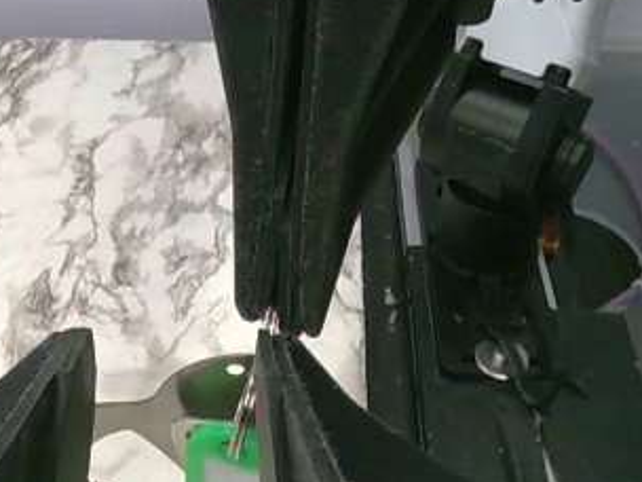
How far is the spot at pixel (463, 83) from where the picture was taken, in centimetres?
45.6 cm or so.
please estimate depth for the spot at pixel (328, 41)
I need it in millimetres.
It's about 141 mm away.
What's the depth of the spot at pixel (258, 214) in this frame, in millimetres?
It's 159 mm away.
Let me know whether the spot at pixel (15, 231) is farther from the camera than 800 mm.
no
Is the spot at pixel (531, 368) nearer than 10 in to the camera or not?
no
